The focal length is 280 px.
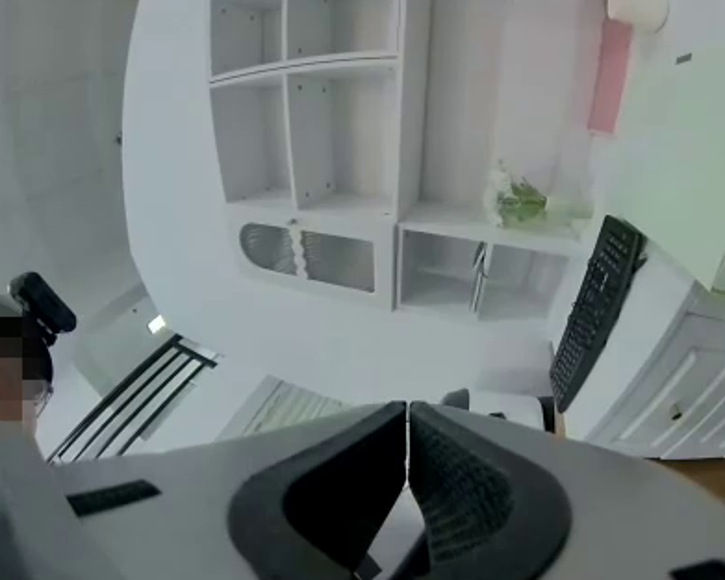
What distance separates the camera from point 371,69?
1.869 feet

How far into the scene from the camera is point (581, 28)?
1.338ft

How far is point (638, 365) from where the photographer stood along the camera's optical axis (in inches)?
11.22

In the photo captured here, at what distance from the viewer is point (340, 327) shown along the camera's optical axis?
1.377 m

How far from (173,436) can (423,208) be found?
210.2cm

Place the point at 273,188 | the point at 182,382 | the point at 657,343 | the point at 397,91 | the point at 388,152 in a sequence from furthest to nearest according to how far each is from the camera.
the point at 182,382 > the point at 273,188 > the point at 388,152 > the point at 397,91 > the point at 657,343

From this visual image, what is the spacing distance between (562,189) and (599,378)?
0.557m

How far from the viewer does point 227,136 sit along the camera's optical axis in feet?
2.755

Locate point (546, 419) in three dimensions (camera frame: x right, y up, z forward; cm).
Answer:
(65.0, -49.2, 84.7)

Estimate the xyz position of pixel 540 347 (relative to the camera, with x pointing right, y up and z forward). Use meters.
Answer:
(0.697, -0.241, 0.970)

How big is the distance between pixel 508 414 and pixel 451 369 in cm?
37.1

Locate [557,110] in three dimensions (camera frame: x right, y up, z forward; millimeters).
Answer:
(513, 490, 557)

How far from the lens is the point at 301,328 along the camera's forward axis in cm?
153.0

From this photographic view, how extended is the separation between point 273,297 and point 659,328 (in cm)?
150.1

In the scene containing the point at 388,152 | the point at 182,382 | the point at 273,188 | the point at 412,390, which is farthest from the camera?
the point at 182,382

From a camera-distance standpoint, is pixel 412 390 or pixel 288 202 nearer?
pixel 288 202

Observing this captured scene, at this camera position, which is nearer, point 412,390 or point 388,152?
point 388,152

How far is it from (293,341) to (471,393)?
3.371 feet

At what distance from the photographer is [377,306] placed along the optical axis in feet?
2.886

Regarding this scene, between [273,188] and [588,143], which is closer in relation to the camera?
[588,143]

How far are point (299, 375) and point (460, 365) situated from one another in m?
1.088

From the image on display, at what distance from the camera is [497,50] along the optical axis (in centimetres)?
54.7

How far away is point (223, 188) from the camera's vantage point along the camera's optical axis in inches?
35.31
